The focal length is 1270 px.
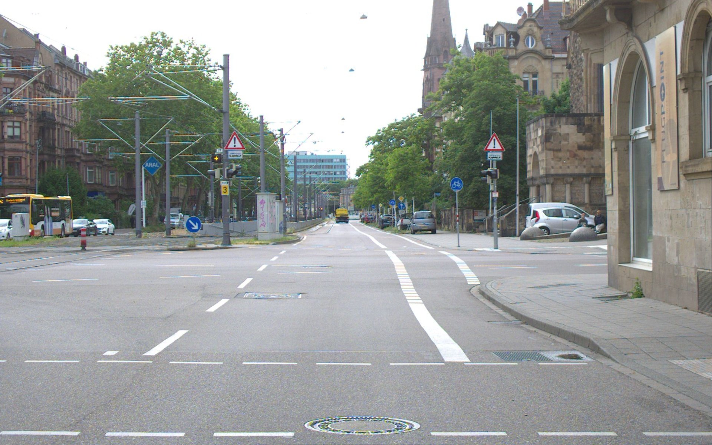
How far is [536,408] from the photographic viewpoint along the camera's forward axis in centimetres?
953

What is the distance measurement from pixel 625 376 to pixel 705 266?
18.3ft

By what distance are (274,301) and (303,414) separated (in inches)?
486

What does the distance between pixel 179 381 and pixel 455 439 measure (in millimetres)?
3493

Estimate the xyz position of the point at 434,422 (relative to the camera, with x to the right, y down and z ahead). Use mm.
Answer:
(563, 1414, 8834)

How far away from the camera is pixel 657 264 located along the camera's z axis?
1992cm

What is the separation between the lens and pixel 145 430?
842 cm

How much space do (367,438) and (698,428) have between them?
2.31 m

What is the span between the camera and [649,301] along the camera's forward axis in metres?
18.9

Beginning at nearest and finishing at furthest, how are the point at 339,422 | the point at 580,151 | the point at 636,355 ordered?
1. the point at 339,422
2. the point at 636,355
3. the point at 580,151

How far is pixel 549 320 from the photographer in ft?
57.0

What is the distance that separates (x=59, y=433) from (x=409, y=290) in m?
16.3

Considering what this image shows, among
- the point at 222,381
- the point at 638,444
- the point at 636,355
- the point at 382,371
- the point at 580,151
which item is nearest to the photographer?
the point at 638,444

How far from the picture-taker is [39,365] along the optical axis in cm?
1201

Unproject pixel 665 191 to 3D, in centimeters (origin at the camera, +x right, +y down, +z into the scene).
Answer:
(454, -38, 1851)

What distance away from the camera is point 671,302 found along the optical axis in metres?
18.2

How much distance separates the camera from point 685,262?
17506mm

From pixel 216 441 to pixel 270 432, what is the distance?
1.68 feet

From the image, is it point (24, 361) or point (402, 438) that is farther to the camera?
point (24, 361)

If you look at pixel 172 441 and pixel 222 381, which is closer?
pixel 172 441

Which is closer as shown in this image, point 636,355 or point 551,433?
point 551,433

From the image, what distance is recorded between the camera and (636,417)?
9.10 metres

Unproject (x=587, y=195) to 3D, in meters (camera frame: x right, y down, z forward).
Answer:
(13.31, -1.25, 72.27)
